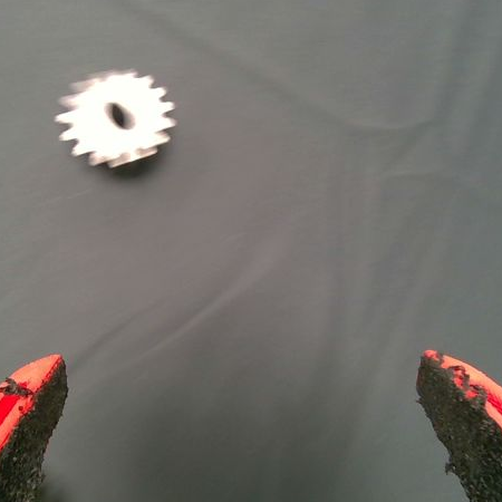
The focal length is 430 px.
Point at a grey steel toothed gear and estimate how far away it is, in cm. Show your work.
Pixel: (118, 121)
Endpoints: (65, 131), (170, 102)
Apparent size = √((170 − 65)² + (131 − 102)²) = 109 px
True size ≈ 5.4 cm
Depth = focal length × true size / apparent size = 430 × 5.4 / 109 = 21.3 cm
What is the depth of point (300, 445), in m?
0.222
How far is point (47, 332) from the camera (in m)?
0.196
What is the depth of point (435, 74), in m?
0.285
